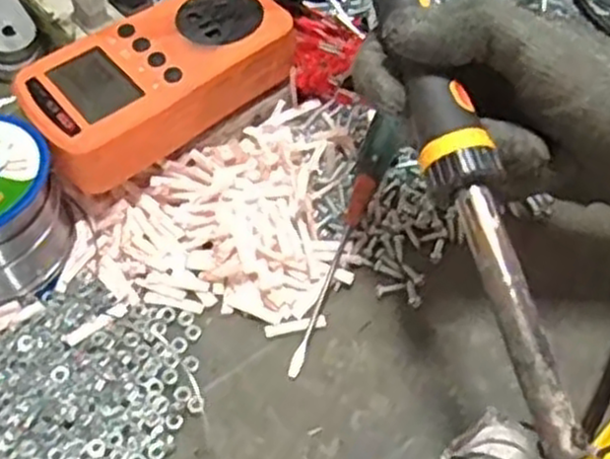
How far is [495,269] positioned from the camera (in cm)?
24.1

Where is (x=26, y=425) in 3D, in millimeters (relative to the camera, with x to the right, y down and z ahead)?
(-111, 78, 312)

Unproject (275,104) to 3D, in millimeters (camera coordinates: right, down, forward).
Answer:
(-15, -64, 388)

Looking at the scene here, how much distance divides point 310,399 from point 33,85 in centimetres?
18.4

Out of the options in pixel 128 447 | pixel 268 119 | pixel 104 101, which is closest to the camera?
pixel 128 447

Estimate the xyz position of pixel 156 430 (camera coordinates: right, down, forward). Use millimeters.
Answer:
(-59, 80, 312)

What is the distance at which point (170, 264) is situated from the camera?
354 mm

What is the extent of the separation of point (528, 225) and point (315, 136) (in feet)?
0.363

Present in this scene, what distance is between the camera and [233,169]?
369 mm

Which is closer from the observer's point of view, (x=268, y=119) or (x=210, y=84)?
(x=210, y=84)

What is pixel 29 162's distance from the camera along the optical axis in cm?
32.1

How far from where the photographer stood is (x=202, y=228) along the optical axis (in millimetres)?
358

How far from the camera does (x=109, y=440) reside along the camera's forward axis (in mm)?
308

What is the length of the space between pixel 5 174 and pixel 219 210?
96 mm

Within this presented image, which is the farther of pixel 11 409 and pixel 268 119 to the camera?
pixel 268 119

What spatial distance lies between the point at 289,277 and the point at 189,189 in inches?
2.58

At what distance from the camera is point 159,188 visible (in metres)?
0.363

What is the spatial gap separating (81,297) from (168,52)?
0.118 m

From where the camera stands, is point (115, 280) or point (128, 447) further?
point (115, 280)

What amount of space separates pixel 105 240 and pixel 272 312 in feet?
0.282

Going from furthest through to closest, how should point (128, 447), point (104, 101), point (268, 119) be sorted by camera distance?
point (268, 119) > point (104, 101) > point (128, 447)

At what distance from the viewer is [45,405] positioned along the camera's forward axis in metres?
0.315

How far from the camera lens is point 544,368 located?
22.7 cm
